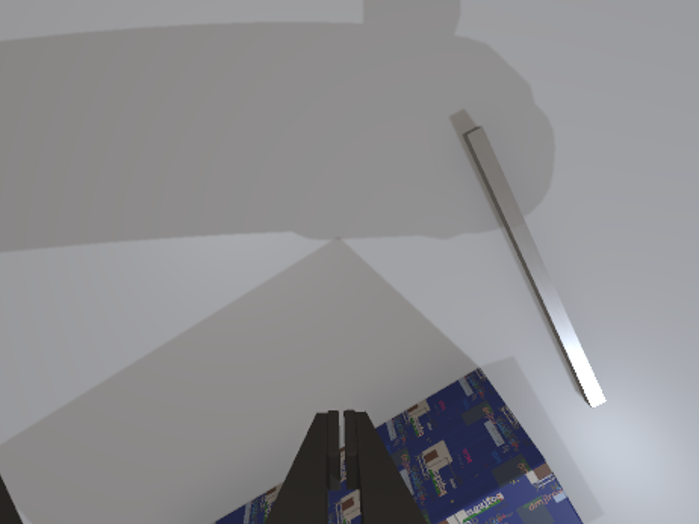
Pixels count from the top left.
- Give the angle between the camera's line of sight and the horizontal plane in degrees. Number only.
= 75
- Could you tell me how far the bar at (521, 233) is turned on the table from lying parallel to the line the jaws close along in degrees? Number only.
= 64
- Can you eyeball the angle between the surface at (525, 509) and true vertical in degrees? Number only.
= 90
